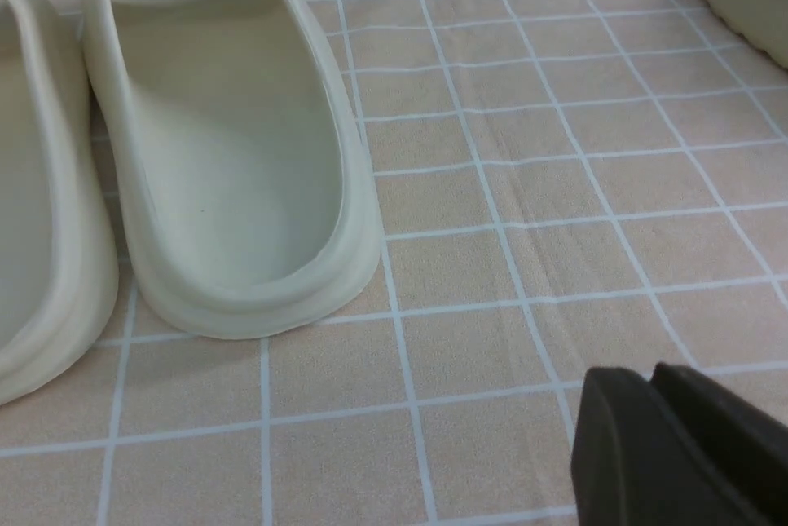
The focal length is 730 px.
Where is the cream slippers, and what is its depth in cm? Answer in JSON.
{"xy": [222, 143], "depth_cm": 31.2}
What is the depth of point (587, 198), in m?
0.311
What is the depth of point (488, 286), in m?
0.276
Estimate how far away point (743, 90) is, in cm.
36.4
